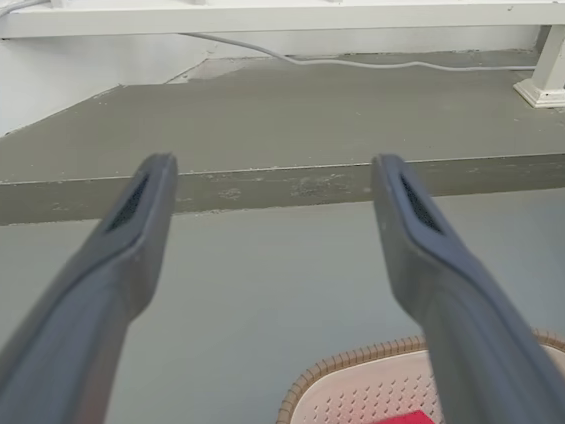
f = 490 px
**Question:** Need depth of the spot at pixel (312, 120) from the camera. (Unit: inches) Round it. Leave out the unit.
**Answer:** 31

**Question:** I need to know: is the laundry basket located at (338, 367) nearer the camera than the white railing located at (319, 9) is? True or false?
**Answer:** true

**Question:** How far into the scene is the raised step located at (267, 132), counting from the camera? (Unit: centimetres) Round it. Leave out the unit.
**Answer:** 76

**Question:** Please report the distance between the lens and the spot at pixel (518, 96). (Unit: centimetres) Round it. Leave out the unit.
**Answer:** 86

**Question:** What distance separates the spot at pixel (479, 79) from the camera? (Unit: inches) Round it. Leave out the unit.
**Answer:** 36

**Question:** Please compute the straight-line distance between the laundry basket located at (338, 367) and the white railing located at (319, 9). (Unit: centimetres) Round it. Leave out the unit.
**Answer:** 48

